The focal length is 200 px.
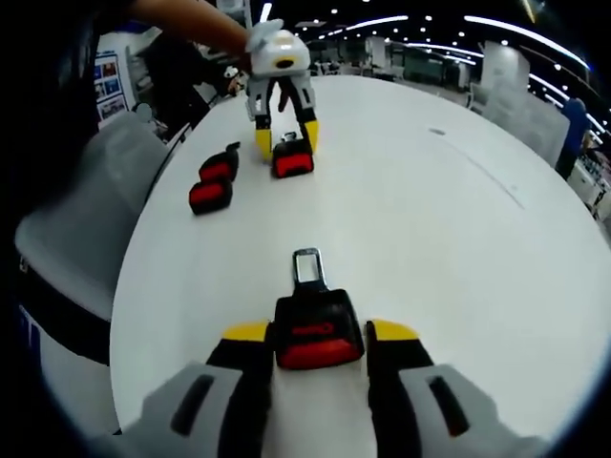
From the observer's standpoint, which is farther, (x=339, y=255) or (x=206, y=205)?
(x=206, y=205)

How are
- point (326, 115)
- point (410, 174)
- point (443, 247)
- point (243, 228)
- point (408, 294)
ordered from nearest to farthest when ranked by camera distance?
point (408, 294) → point (443, 247) → point (243, 228) → point (410, 174) → point (326, 115)

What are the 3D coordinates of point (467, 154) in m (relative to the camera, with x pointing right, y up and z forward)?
(0.300, 0.155, 0.283)

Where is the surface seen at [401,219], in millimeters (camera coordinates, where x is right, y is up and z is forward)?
(88, 14, 185)

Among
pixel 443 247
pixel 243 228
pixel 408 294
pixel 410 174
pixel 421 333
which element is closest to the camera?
pixel 421 333

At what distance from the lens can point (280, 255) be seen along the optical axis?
0.557ft

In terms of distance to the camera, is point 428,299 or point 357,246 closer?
point 428,299

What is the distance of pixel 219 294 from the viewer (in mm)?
149

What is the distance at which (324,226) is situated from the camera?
0.614 ft

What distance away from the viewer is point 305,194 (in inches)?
8.69

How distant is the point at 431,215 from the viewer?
18.6 centimetres

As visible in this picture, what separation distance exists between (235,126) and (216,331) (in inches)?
19.52

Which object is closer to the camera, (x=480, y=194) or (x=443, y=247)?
(x=443, y=247)

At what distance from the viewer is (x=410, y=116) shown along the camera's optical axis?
0.415m

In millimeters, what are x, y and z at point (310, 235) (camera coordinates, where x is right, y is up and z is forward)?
(-1, -1, 182)

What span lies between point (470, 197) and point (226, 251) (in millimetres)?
295

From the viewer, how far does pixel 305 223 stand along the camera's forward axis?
0.628 ft

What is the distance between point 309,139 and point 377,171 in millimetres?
104

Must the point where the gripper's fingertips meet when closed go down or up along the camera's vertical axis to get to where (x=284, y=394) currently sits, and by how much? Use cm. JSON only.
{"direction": "down", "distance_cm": 4.0}

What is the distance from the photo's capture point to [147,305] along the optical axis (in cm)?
14.0

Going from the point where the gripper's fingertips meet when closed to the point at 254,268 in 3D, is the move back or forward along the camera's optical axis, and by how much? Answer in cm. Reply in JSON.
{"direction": "forward", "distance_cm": 3.8}

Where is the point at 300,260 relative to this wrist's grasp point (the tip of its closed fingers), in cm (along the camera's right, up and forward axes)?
(-1.4, 4.1, 3.4)

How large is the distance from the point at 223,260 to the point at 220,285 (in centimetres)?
2.6

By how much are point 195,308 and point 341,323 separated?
0.393ft

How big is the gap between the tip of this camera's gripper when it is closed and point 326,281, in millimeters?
36

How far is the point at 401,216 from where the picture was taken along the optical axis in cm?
18.8

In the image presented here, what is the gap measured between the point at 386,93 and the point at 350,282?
2.756 ft
